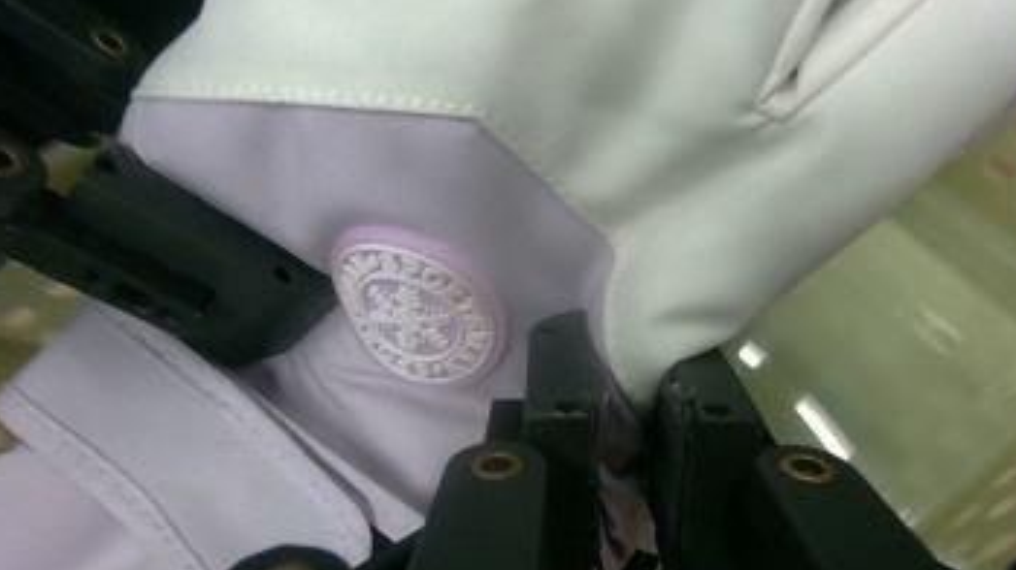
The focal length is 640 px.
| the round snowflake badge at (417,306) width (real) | 2.6 centimeters |
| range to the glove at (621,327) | 8.6 centimeters |
